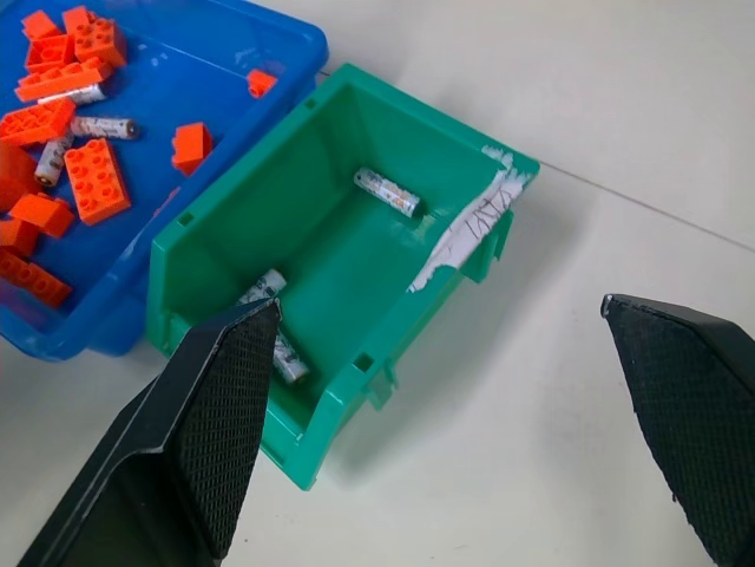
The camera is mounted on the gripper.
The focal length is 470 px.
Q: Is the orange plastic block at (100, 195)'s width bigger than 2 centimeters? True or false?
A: true
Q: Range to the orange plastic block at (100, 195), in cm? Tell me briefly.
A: Looking through the camera, the orange plastic block at (100, 195) is about 30.1 centimeters away.
